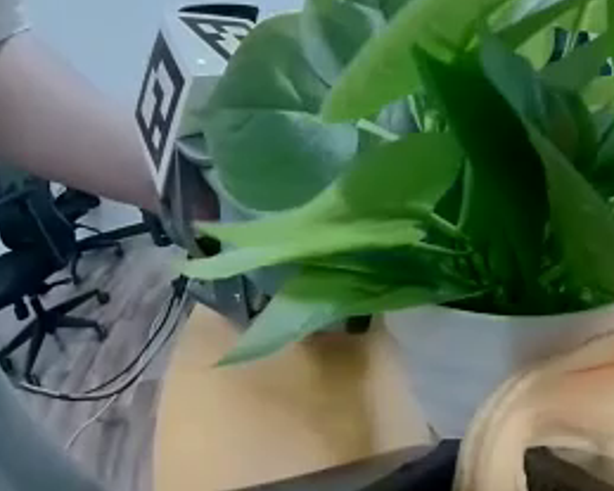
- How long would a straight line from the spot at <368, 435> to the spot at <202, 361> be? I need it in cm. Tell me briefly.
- Best guess: 13.0 centimeters.
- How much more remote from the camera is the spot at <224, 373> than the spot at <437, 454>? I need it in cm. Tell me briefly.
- 14.7 centimeters, approximately.
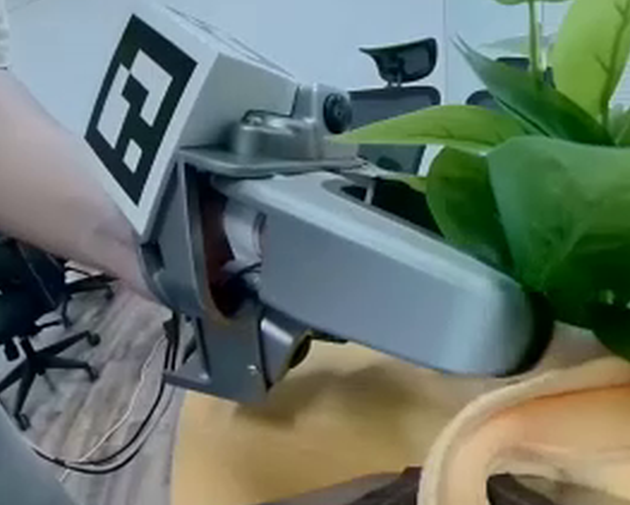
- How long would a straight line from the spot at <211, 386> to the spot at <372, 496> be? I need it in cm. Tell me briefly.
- Best guess: 11.2 centimeters.
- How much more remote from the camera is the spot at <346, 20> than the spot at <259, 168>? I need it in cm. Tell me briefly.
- 216.9 centimeters, approximately.
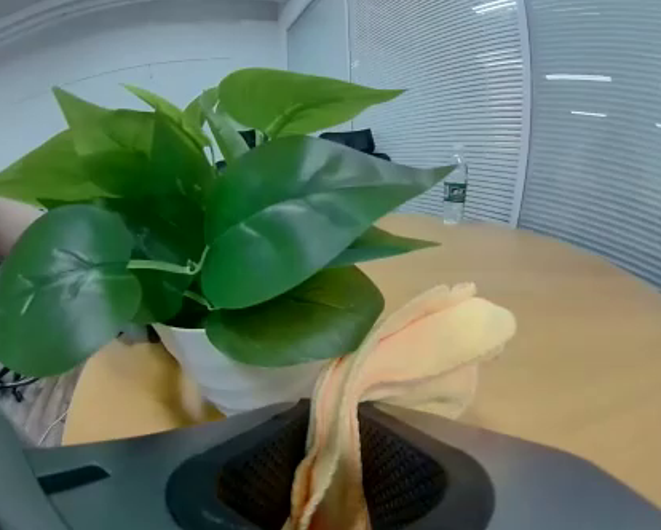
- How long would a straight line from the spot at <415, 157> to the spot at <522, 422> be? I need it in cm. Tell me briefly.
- Best guess: 119.6 centimeters.
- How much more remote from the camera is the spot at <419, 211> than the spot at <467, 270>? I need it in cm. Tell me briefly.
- 80.1 centimeters, approximately.
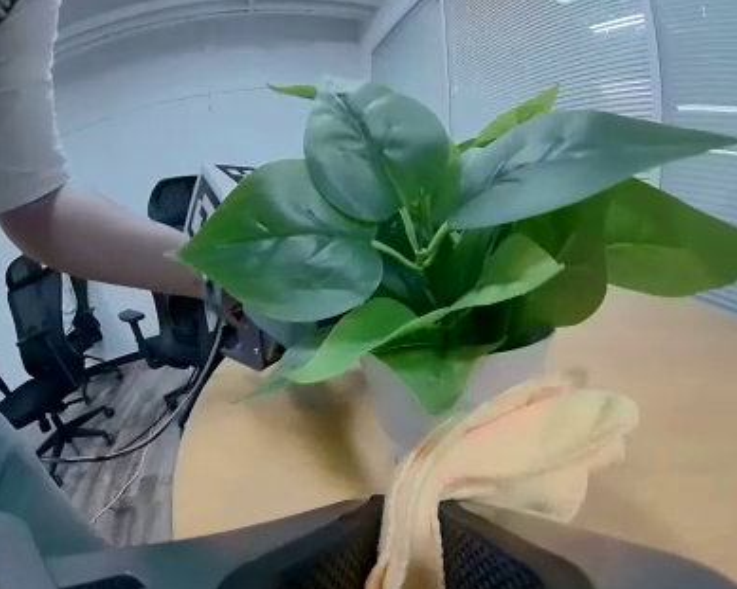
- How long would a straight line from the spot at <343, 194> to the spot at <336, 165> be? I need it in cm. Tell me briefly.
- Best guess: 1.2 centimeters.
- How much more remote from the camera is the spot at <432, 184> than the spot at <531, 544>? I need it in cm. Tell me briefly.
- 7.1 centimeters, approximately.
